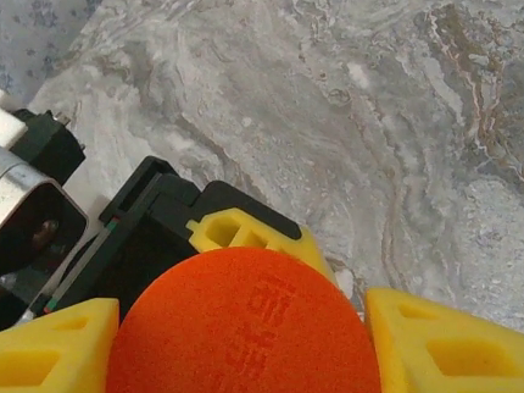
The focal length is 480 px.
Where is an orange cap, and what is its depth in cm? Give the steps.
Position in the image: (241, 338)
Edge pixels: (115, 338), (369, 338)
Span in the image = 369 − 115 = 254 px
Physical span ≈ 4.3 cm
Distance from the camera = focal length × physical span ÷ span in the image = 480 × 4.3 ÷ 254 = 8.1 cm
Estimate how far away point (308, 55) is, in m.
0.46
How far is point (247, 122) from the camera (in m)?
0.47
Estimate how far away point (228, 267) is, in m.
0.09
